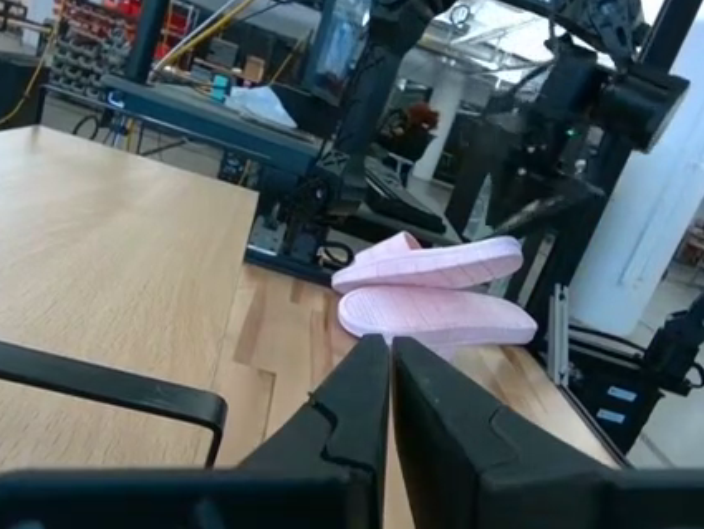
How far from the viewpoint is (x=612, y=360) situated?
840 mm

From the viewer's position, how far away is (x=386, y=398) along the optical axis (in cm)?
7.8

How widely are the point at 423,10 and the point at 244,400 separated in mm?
514

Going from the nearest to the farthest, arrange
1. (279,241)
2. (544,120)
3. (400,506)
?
(400,506) → (544,120) → (279,241)

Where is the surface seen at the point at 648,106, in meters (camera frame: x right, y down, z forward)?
(0.290, -0.154, 0.526)

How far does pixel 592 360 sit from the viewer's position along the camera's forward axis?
83.9 centimetres

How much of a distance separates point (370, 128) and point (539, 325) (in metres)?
0.390

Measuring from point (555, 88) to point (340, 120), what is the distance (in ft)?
0.923

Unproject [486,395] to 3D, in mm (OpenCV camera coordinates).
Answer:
(19, 19, 76)

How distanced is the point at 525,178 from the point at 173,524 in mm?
602

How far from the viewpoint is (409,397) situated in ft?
0.279

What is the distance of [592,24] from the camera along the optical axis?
0.538 m

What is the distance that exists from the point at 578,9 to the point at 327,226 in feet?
1.310

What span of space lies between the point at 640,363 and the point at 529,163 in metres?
0.457

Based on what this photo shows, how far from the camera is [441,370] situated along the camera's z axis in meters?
0.086

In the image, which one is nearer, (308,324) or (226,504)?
(226,504)

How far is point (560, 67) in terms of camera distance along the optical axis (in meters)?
0.559

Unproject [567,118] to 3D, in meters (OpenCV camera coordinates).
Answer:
(0.224, -0.152, 0.562)

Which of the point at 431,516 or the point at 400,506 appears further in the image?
the point at 400,506

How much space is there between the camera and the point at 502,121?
0.577 metres

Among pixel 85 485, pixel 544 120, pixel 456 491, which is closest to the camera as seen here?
pixel 85 485

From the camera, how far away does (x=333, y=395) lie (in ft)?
0.248

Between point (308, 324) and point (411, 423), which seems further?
point (308, 324)
